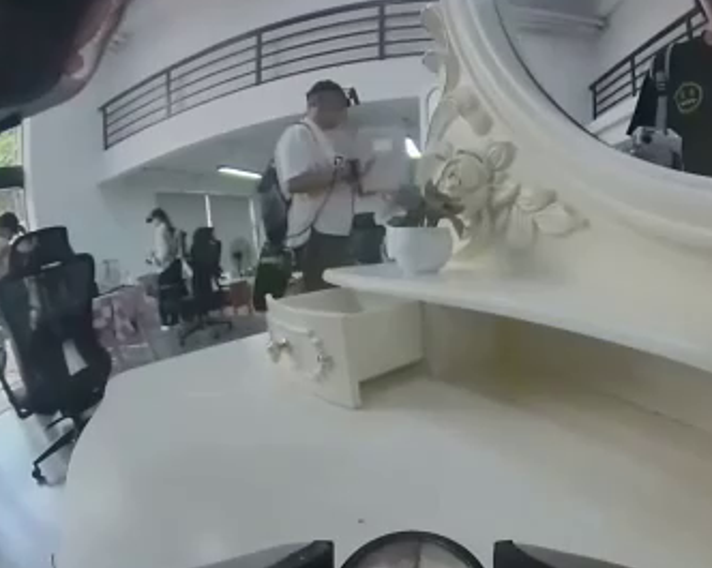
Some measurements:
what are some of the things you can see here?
white dressing table, mirror, potted plant, office chairs, people, railing

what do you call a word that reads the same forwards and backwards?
it's called a palindrome, like "level".

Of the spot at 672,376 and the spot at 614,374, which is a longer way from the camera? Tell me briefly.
The spot at 614,374 lies farther out.

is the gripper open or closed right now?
it looks open

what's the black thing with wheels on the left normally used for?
sitting at a desk

